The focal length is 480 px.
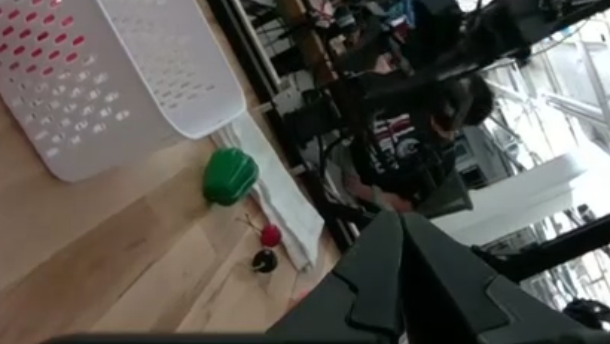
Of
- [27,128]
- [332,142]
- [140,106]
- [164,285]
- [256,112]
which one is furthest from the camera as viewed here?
[332,142]

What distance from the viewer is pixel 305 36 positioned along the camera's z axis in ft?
5.723

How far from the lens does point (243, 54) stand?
2.441 feet

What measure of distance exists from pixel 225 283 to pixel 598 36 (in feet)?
14.755

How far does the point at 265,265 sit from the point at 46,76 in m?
0.281

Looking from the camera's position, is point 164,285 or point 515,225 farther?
point 515,225

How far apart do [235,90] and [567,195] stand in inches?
185.62

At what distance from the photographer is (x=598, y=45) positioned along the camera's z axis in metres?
3.903

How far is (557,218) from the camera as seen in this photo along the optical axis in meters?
4.602

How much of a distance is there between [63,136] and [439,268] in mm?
259

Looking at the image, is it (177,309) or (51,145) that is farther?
(177,309)

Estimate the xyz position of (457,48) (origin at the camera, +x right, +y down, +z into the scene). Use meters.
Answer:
(0.181, -0.147, 0.551)

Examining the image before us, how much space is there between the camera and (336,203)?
2.557ft

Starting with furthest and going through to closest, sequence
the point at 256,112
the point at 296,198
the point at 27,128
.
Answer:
the point at 256,112, the point at 296,198, the point at 27,128

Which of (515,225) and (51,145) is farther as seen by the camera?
(515,225)

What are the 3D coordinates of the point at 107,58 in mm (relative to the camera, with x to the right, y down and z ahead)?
(-100, -58, 259)

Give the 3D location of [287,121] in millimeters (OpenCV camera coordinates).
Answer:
(-24, -78, 744)

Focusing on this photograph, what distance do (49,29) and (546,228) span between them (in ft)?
16.861

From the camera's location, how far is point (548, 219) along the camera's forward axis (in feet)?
15.158

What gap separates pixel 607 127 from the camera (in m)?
4.084

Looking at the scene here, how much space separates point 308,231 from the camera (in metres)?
0.634

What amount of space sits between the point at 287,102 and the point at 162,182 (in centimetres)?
40.5

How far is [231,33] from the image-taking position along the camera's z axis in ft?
2.418
